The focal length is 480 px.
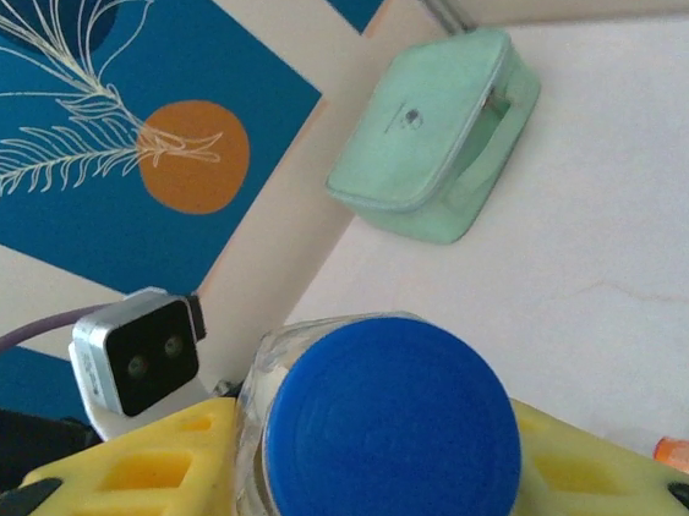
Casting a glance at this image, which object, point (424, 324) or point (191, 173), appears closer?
point (424, 324)

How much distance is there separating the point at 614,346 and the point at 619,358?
0.012 metres

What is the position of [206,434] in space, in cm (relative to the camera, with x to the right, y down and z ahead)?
(-2.2, 2.8, 7.8)

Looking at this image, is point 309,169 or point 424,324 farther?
point 309,169

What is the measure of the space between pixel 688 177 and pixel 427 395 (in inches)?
18.54

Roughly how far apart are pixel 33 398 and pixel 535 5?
902 mm

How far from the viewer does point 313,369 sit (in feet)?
0.203

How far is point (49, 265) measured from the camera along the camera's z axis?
25.46 inches

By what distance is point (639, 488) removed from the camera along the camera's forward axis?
0.201ft

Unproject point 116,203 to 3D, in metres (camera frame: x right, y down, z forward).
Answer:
(-0.309, -0.074, 0.658)

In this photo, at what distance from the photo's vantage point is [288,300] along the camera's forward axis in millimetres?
836

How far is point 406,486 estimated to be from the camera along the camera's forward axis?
57 mm

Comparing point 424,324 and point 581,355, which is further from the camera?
point 581,355

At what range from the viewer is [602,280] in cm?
43.3

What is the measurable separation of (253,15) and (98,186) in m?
0.312

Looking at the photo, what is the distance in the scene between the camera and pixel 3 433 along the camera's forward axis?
22.8 cm

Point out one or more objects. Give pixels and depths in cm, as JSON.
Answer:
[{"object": "blue cap", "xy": [389, 433], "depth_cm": 5.9}]

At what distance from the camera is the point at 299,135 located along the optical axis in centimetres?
74.4
